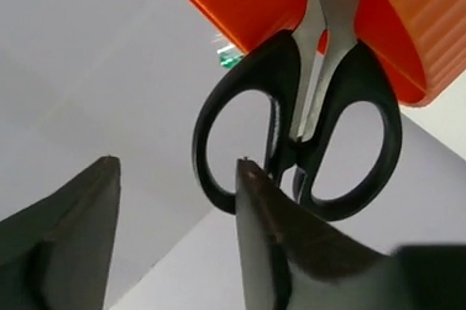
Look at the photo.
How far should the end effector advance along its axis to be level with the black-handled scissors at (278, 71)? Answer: ~1.3 cm.
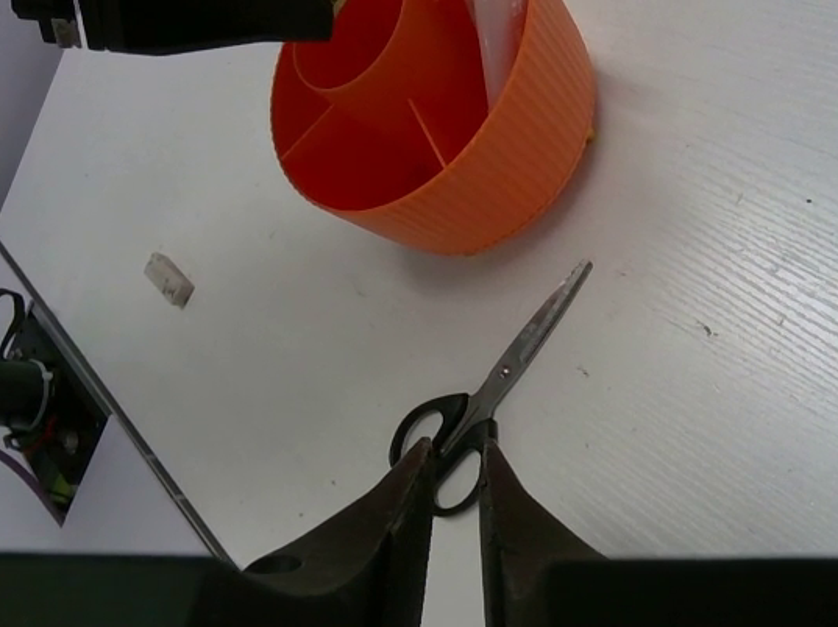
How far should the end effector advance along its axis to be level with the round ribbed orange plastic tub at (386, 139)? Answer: ~19.0 cm.
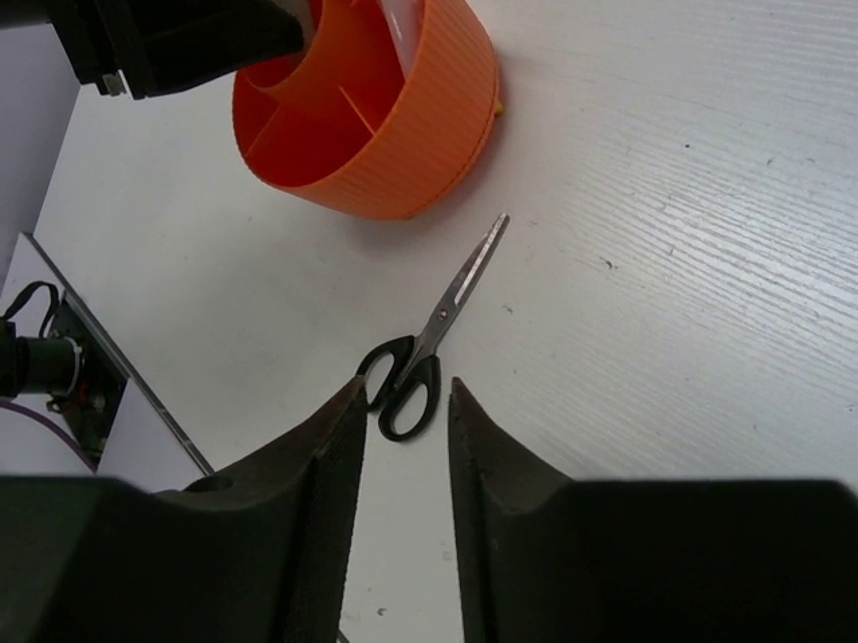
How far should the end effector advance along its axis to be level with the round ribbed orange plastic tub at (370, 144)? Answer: ~14.4 cm.
